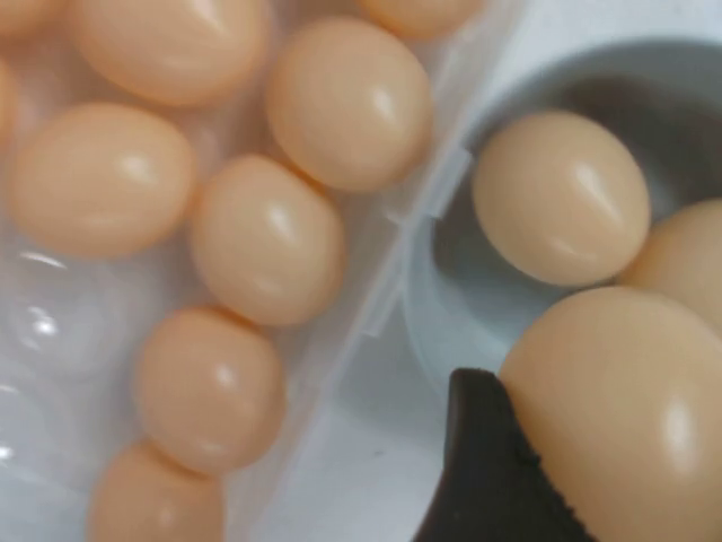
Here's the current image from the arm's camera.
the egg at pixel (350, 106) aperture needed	47 millimeters
